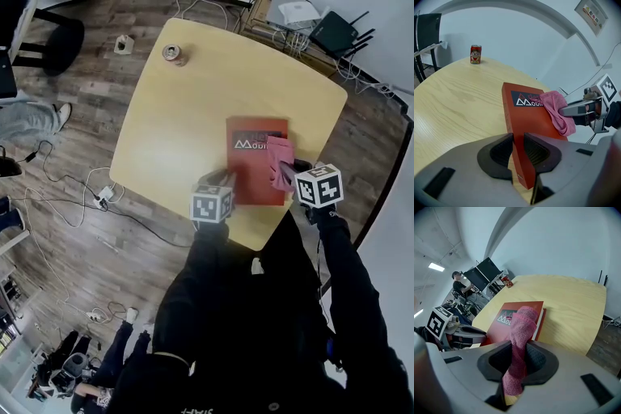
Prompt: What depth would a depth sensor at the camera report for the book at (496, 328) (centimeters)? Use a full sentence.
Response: The z-distance from the camera to the book at (496, 328) is 19.2 centimeters.

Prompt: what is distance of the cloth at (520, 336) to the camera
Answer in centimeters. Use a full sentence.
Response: From the viewpoint of this photo, the cloth at (520, 336) is 9.0 centimeters away.

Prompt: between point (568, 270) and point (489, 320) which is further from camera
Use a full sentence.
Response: For point (568, 270) versus point (489, 320), the deeper object is point (568, 270).

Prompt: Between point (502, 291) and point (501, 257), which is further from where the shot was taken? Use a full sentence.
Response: Of point (501, 257) and point (502, 291), the one sitting further away is point (501, 257).

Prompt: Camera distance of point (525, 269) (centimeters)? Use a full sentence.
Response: Looking through the camera, point (525, 269) is about 109.2 centimeters away.

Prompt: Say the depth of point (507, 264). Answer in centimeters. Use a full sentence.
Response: Point (507, 264) is at a depth of 132.6 centimeters.

